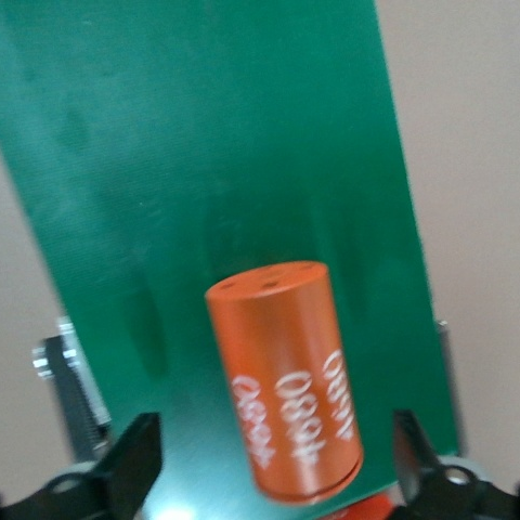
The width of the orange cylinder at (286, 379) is 0.042m.
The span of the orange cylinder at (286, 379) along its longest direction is 0.087m.
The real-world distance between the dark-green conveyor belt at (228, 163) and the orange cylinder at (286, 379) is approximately 0.084m.
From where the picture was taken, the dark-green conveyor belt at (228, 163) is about 0.162m away.
